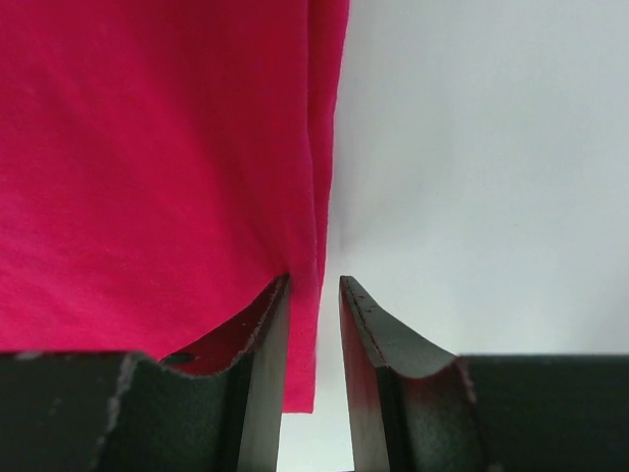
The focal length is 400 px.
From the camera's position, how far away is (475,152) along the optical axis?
151 mm

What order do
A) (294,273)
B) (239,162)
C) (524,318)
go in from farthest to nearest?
(524,318)
(294,273)
(239,162)

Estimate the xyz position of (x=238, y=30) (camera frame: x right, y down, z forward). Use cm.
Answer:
(-2.2, -5.9, 11.4)

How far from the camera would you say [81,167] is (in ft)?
0.468

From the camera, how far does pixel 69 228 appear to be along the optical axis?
0.156 metres

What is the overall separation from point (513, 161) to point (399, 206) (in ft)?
0.152

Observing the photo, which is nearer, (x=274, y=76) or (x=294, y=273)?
(x=274, y=76)

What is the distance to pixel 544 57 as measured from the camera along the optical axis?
13.2 cm

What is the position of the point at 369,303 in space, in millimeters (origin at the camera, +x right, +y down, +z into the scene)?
(15, 19, 113)

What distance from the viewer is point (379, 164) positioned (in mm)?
153

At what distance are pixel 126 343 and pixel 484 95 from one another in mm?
193

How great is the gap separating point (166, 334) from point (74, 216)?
0.233ft

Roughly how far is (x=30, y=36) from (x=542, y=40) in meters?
0.158

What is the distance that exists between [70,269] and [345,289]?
0.119 m

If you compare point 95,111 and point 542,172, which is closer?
point 95,111

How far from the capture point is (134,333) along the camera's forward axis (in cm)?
19.3

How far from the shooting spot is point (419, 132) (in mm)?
146

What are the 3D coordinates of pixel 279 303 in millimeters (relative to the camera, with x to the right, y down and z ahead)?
(-10, 19, 114)

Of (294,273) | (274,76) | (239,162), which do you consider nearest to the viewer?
(274,76)

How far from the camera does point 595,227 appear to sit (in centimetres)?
17.5

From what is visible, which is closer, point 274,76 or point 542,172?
point 274,76

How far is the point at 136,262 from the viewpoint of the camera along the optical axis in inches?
6.61

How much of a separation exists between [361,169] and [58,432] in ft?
0.442
